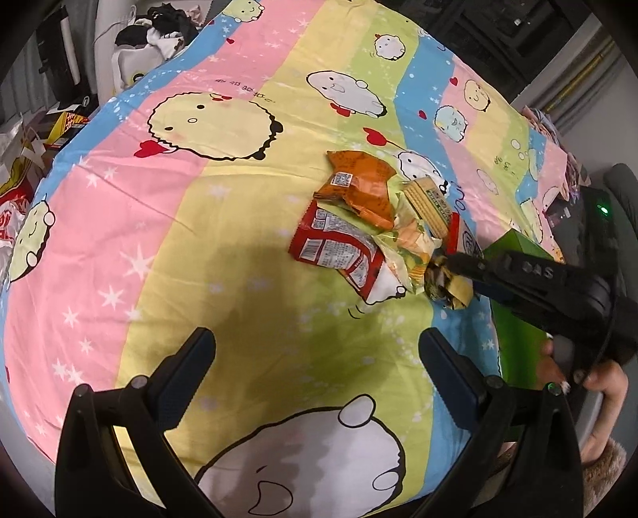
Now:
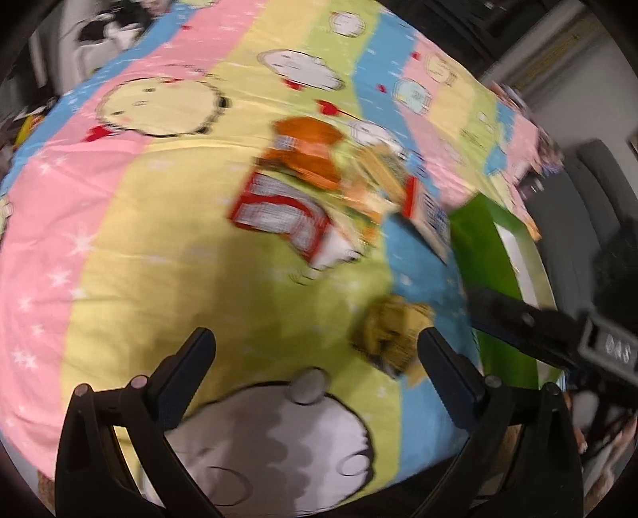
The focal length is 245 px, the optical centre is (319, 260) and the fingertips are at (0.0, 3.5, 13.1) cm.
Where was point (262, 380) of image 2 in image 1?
[318, 405]
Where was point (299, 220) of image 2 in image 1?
[356, 258]
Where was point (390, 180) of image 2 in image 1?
[434, 216]
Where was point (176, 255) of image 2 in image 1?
[237, 285]
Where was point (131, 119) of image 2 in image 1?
[183, 137]
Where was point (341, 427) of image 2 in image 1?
[380, 447]
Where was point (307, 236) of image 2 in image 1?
[362, 273]
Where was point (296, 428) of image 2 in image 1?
[342, 448]
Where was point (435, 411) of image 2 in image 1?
[459, 434]
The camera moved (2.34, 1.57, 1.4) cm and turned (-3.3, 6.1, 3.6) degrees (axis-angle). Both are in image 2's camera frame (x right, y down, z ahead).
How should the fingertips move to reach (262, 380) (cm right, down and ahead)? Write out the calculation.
Same point in image 1: (318, 405)
Lens distortion: too large to triangulate
Estimated depth ~ 13.1 cm
Right of the camera ~ -3.4 cm
Down from the camera ~ 7.2 cm
From the fingertips = (right, down, depth) - fingertips = (-3.4, 7.2, 13.1) - (0.0, 3.5, 13.1) = (-3.4, 3.7, 0.0) cm
Would closing now pinch that exact spot? no
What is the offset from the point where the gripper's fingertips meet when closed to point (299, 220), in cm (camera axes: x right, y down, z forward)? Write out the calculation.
Same point in image 1: (356, 258)
Lens distortion: small
Corrected for the turn = (356, 258) rotated by (3.3, -6.1, -3.6) degrees = (329, 242)
Disparity in x = 329 - 299 = 30 px
Pixels from centre = 329 - 319 = 10 px
Depth = (focal length * move right - pixels from centre * move ahead) / disparity = (245 * 2.34 - 10 * 1.4) / 30 = (573.3 - 14) / 30 = 559.3 / 30 = 18.6 cm
Right of the camera = (x - centre x) * depth / focal length = (299 - 319) * 18.6 / 245 = -1.5 cm
Down from the camera = (y - centre y) * depth / focal length = (220 - 260) * 18.6 / 245 = -3.0 cm
From the fingertips = (right, down, depth) - fingertips = (-1.5, -3.0, 18.6) - (0.0, 3.5, 13.1) = (-1.5, -6.5, 5.5) cm
Would closing now pinch that exact spot? no
